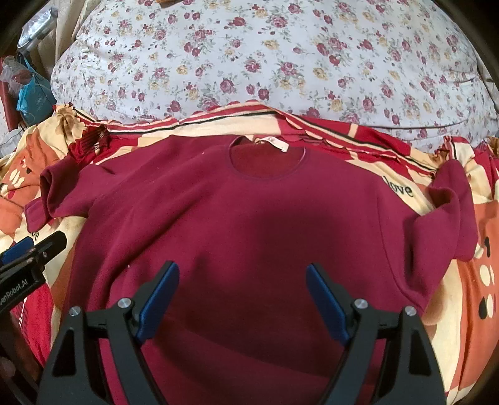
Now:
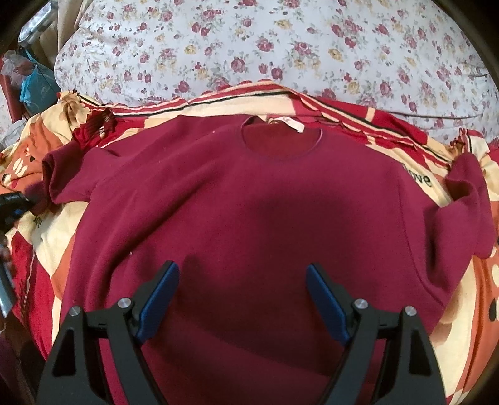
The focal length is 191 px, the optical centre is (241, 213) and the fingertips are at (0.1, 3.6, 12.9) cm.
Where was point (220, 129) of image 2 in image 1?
[209, 149]
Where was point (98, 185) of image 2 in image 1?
[96, 201]
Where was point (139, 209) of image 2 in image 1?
[136, 226]
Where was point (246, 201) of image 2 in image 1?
[235, 218]
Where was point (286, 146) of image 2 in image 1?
[271, 165]
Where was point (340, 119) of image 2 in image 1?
[323, 136]
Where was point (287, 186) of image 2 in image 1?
[271, 203]
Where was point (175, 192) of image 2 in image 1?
[169, 210]
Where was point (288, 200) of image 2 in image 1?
[272, 216]
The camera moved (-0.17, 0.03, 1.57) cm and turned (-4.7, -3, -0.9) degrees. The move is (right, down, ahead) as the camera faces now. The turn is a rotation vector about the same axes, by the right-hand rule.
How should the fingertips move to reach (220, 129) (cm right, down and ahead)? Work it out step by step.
Match in image 1: (209, 149)
Lens distortion: small
With the camera's turn undone = (209, 149) rotated by (4.7, 3, 0.9) degrees = (220, 131)
Disparity in y = 131 − 129 = 2 px, too small to triangulate
Depth by eye ≈ 22.1 cm
Right of the camera ≈ -2.6 cm
Down from the camera ≈ -10.4 cm
Offset = (right, down, depth) − fingertips = (-2.6, -10.4, 22.1) − (0.1, 3.6, 12.9) = (-2.7, -14.0, 9.2) cm
If I closed now, would that point be between the fingertips? no
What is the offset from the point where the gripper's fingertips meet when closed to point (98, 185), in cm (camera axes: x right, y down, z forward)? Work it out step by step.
Match in image 1: (96, 201)
Lens distortion: too large to triangulate
Depth by eye ≈ 17.5 cm
Right of the camera ≈ -16.5 cm
Down from the camera ≈ -3.2 cm
Offset = (right, down, depth) − fingertips = (-16.5, -3.2, 17.5) − (0.1, 3.6, 12.9) = (-16.6, -6.8, 4.6) cm
If I closed now, would that point be between the fingertips? no
